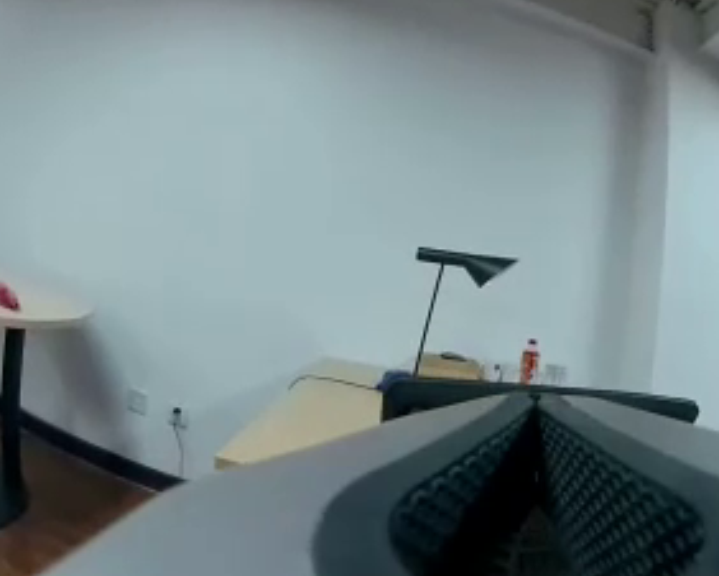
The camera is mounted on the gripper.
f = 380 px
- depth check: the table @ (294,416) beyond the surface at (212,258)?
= nope
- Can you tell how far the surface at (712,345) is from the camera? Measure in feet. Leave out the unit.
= 4.2
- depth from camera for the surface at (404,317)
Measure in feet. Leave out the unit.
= 5.4
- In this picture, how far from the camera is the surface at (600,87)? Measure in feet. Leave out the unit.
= 5.0
